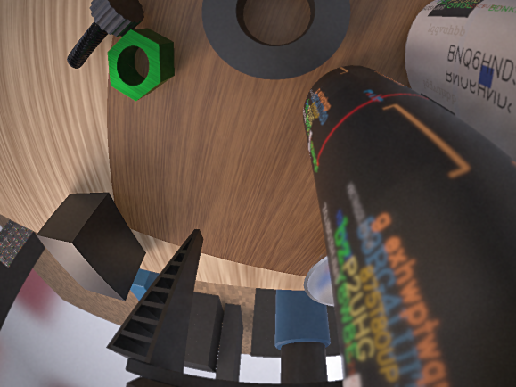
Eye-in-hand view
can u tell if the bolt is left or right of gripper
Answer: Left.
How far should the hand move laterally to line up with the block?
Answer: 5.7 in to the left.
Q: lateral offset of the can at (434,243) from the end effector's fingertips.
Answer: 0.6 in to the right.
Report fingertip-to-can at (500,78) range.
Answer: 4.6 in.
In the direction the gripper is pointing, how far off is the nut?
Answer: 1.2 in.
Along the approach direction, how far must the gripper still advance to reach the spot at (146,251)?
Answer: 1.4 in.
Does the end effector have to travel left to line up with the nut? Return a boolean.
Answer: True
